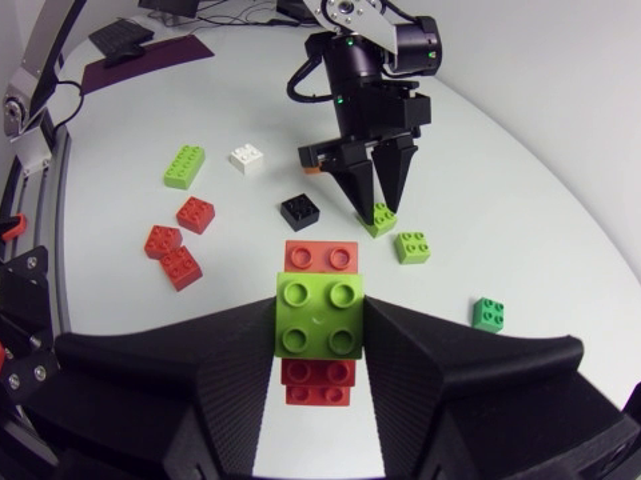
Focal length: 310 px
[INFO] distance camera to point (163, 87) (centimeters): 50.0
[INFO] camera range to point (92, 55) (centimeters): 62.1
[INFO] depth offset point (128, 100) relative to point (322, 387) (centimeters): 33.7
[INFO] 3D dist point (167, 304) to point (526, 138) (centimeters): 78.0
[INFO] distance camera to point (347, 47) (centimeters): 24.5
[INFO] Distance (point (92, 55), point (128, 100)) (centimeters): 49.0
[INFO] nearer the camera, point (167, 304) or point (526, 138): point (167, 304)
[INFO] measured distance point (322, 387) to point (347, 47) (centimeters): 27.6
